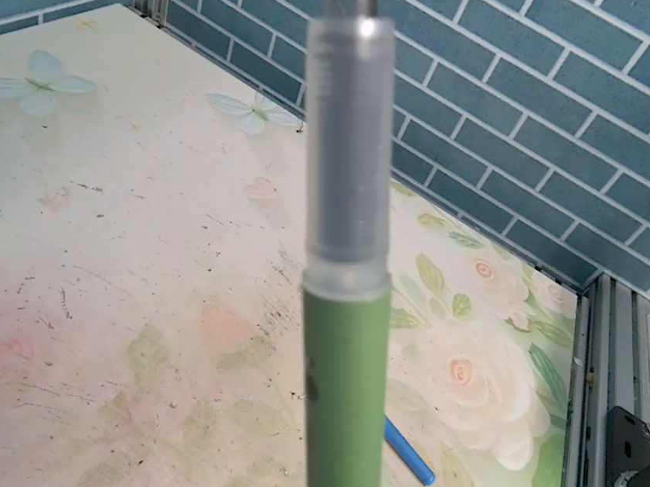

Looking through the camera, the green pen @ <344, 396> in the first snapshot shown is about 7.2cm away.
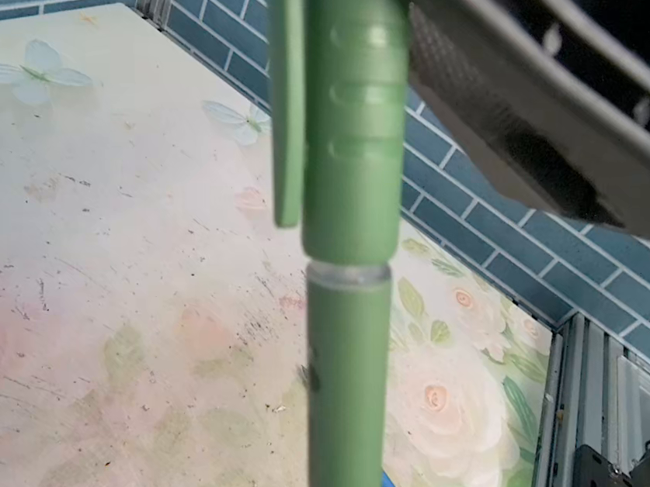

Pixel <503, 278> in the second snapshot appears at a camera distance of 73.0cm.
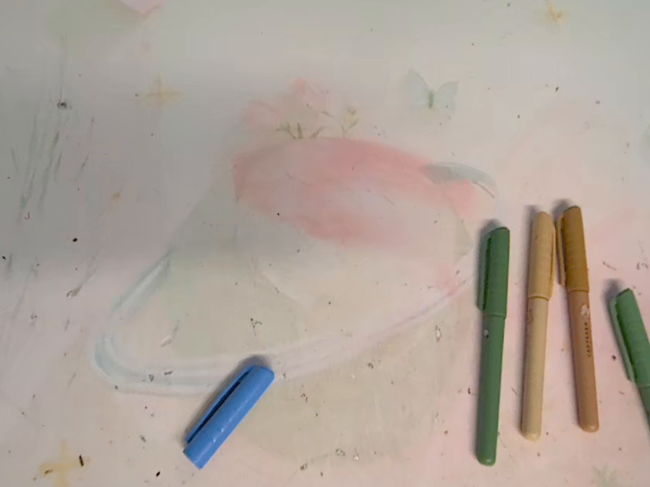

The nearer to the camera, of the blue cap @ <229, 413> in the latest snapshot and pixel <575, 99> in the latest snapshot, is the blue cap @ <229, 413> in the latest snapshot.
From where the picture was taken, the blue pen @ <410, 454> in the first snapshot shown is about 41.0cm away.
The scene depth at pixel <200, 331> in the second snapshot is 43.4cm.
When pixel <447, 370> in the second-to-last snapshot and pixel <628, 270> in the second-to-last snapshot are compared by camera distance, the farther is pixel <628, 270> in the second-to-last snapshot.
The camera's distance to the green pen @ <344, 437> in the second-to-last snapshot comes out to 7.4cm.
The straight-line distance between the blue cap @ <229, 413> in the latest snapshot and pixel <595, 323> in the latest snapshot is 24.0cm.
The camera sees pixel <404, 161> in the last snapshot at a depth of 36.6cm.
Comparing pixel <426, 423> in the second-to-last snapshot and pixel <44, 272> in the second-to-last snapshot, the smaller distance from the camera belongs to pixel <44, 272> in the second-to-last snapshot.
